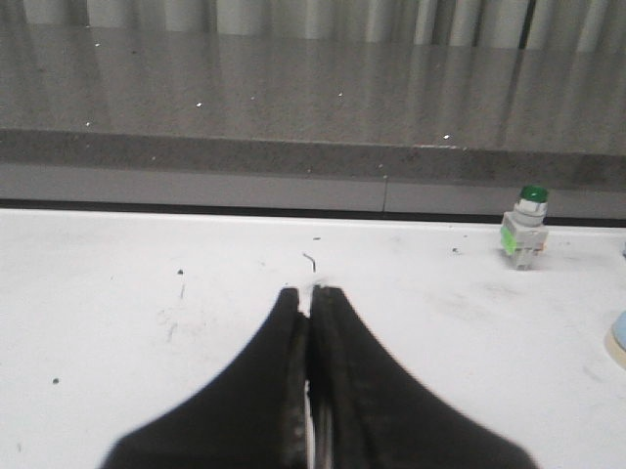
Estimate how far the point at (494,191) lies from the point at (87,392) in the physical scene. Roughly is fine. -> My estimate is 44 cm.
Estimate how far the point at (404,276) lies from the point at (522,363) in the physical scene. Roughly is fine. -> My estimate is 13 cm.
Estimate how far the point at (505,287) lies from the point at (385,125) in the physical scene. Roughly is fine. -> My estimate is 23 cm.
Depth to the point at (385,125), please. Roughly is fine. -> It's about 56 cm away.
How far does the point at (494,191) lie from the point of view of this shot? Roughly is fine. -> Depth: 55 cm.
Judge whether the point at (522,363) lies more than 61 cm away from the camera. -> no
